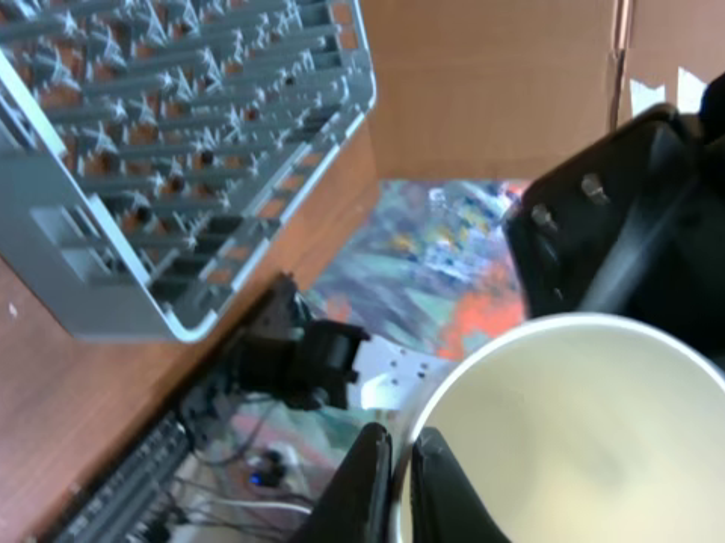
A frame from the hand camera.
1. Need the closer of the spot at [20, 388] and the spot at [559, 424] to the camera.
the spot at [559, 424]
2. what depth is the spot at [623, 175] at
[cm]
15.1 centimeters
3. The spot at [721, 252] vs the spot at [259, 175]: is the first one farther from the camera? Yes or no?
no
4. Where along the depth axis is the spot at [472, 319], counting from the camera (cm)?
103.7 centimeters
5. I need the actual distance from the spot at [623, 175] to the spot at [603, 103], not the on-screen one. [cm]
70.7 centimeters
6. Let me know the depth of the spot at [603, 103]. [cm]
74.6 centimeters
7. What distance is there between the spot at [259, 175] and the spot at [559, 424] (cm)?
47.7 centimeters
